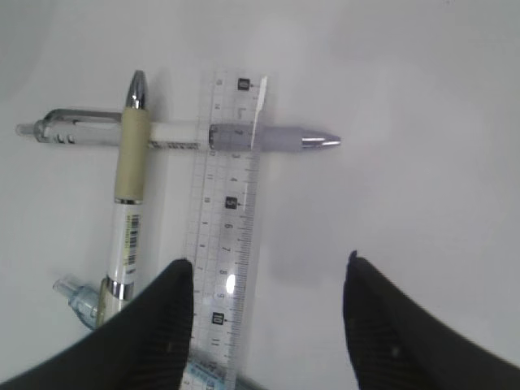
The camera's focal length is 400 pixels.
The grey pen seen at [175, 136] sits 17.4 centimeters from the camera.
The beige pen seen at [128, 188] sits 16.5 centimeters from the camera.
Aligning the fingers with the grey pen seen at [175, 136], as seen in the wrist camera, takes a vertical move of 2.9 centimeters up.
The horizontal offset in the image from the tool tip to the beige pen seen at [128, 188] is 5.7 centimeters to the left.
The left/right gap between the gripper fingers and the grey pen seen at [175, 136] measures 4.0 centimeters to the left.
